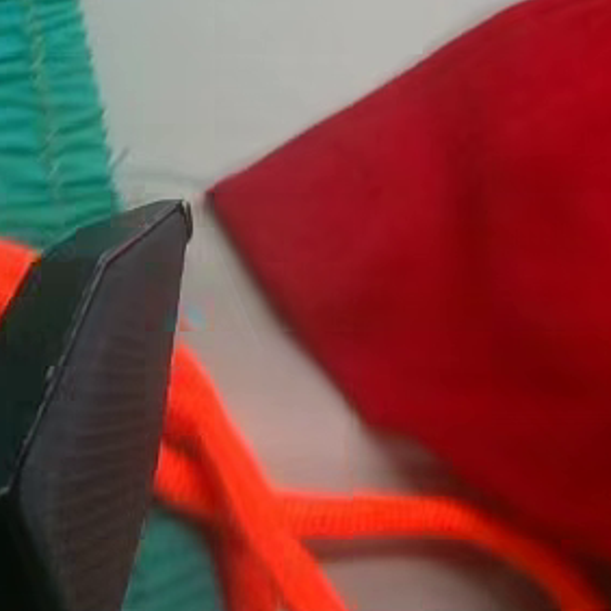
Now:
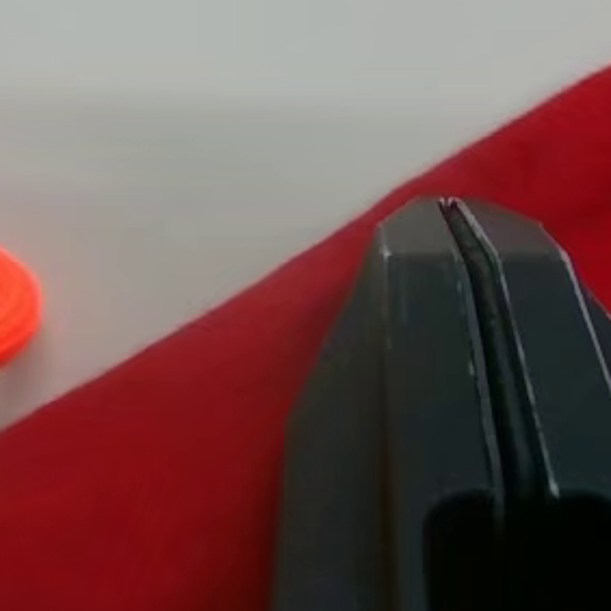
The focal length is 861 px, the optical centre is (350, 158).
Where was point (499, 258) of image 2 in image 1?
on the gripper
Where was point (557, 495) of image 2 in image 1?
on the gripper
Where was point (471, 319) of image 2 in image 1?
on the gripper
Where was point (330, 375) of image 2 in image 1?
on the gripper
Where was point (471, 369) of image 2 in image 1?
on the gripper
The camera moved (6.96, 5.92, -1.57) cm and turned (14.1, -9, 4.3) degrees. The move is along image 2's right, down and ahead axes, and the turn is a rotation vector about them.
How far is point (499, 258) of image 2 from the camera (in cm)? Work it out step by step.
Match in image 1: it moves with the camera, so can't triangulate
Estimated depth ≈ 7.3 cm
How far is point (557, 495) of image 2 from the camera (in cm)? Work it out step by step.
Match in image 1: it moves with the camera, so can't triangulate
Estimated depth ≈ 5.5 cm
